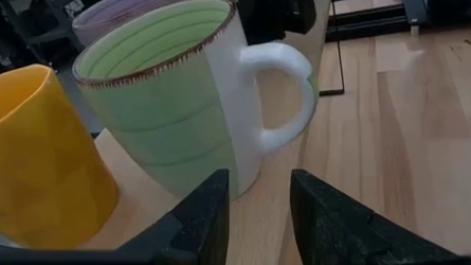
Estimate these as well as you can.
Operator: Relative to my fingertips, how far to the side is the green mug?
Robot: 1.4 inches left
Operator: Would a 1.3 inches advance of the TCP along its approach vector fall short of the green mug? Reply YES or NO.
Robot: YES
